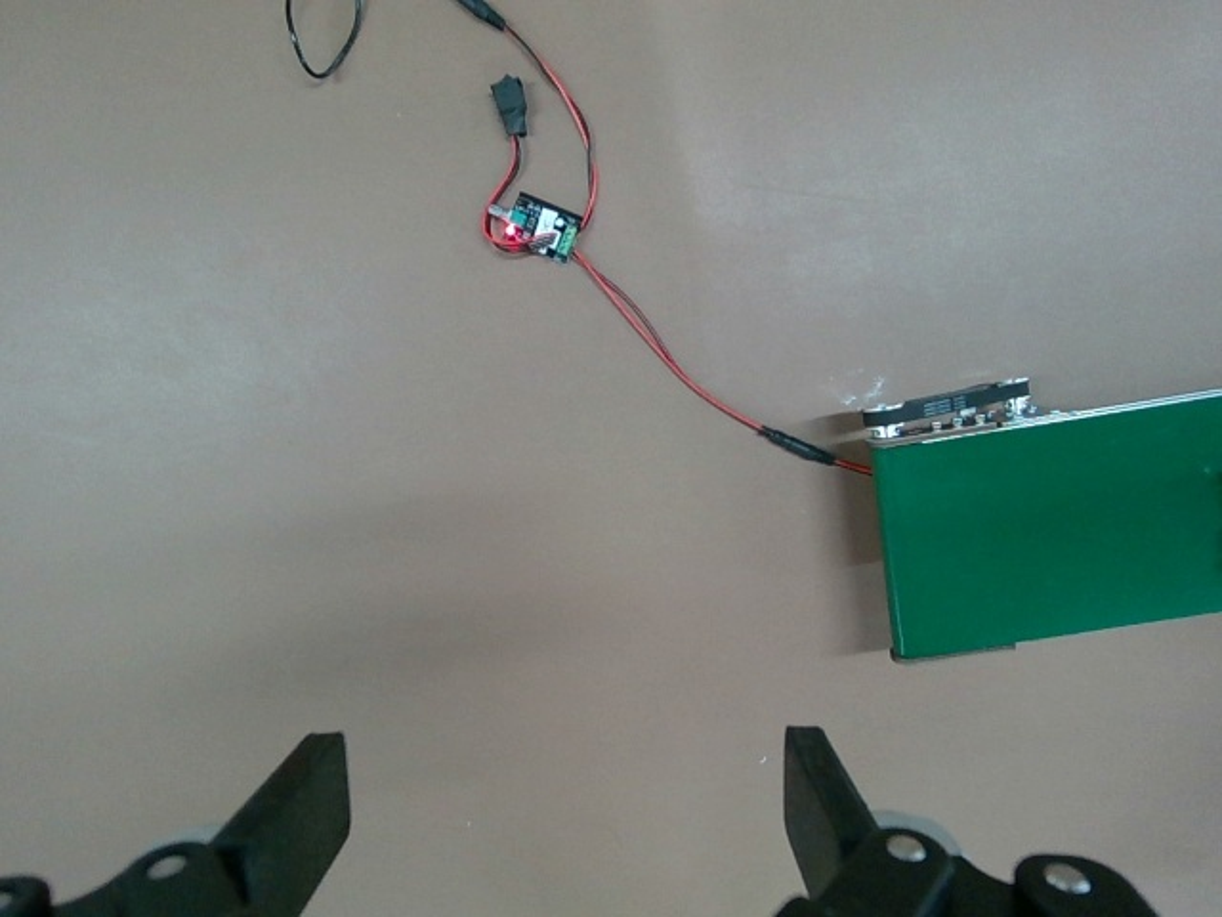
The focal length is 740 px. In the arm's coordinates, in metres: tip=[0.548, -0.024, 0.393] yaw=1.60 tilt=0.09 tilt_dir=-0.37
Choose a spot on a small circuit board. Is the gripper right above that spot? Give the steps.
Small circuit board: pixel (537, 218)
Going straight down, the gripper lands at: (621, 459)
Offset right in the image ≈ -0.055 m
Offset up in the image ≈ 0.176 m
Image right, in the arm's axes = (cos(yaw), sin(yaw)) = (cos(1.60), sin(1.60)) = (-0.029, 1.000)
Image up, in the arm's axes = (-sin(yaw), cos(yaw)) = (-1.000, -0.029)
Move = offset right * image right + offset up * image up = -0.055 * (-0.029, 1.000) + 0.176 * (-1.000, -0.029) = (-0.174, -0.060) m
Target = tip + move = (0.548, -0.024) + (-0.174, -0.060) = (0.374, -0.084) m
Length of the move = sqrt((-0.174)^2 + (-0.060)^2) = 0.184 m
Lined up (within 0.02 m)? 0.184 >= 0.02, so no
